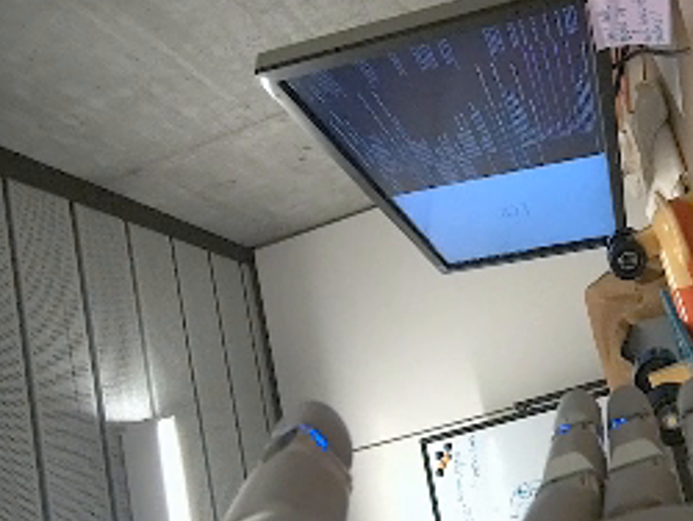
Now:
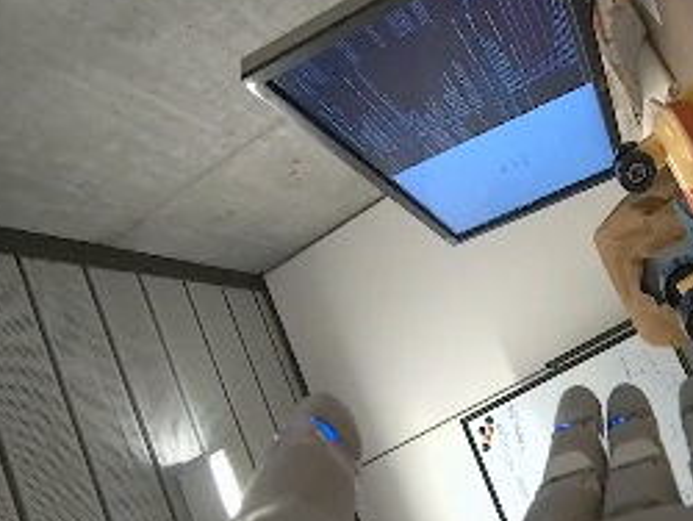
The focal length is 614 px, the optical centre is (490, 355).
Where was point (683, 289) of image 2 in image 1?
[654, 381]
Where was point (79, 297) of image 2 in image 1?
[59, 232]
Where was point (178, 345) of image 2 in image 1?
[152, 301]
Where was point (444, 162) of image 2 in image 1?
[448, 194]
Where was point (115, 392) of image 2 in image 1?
[75, 337]
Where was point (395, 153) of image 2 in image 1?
[398, 175]
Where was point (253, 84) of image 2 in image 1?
[266, 80]
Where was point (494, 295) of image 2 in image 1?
[478, 323]
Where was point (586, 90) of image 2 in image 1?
[598, 158]
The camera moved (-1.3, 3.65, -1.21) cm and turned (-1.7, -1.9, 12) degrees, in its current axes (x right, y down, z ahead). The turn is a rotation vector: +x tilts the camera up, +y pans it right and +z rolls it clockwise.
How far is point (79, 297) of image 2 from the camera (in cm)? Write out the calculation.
In image 1: (59, 232)
Lens distortion: small, but non-square pixels can throw off triangulation
Depth by eye ≈ 177.0 cm
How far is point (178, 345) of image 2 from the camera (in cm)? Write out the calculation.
In image 1: (152, 301)
Lens distortion: small
Without the rotation = (152, 301) rotated by (1.7, 1.9, -12) degrees = (172, 352)
Parallax in y = 352 - 345 = 7 px, too small to triangulate
Depth by eye ≈ 205.9 cm
